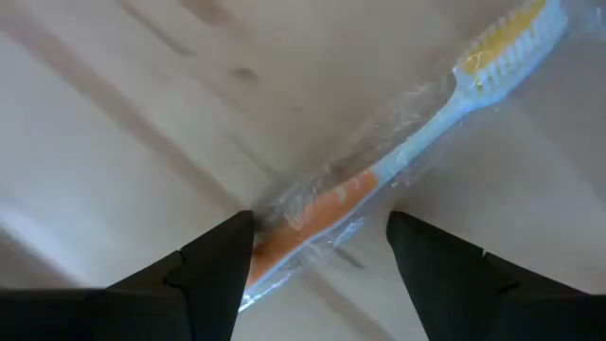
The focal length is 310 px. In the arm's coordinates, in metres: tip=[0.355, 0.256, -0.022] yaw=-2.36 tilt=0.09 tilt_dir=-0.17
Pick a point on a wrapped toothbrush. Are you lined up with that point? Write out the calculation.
Wrapped toothbrush: at (380, 180)
Spot straight below the gripper: (333, 226)
Error right in the image ≈ 0.015 m
Error up in the image ≈ 0.018 m
Image right, in the arm's axes = (cos(yaw), sin(yaw)) = (cos(-2.36), sin(-2.36)) = (-0.710, -0.704)
Image up, in the arm's axes = (-sin(yaw), cos(yaw)) = (0.704, -0.710)
Move = error right × image right + error up × image up = 0.015 × (-0.710, -0.704) + 0.018 × (0.704, -0.710) = (0.002, -0.023) m
New position = tip + move = (0.355, 0.256) + (0.002, -0.023) = (0.357, 0.233) m
Length of the move = √(0.002² + (-0.023)²) = 0.023 m
Lined up (within 0.02 m)? 0.023 ≥ 0.02, so no
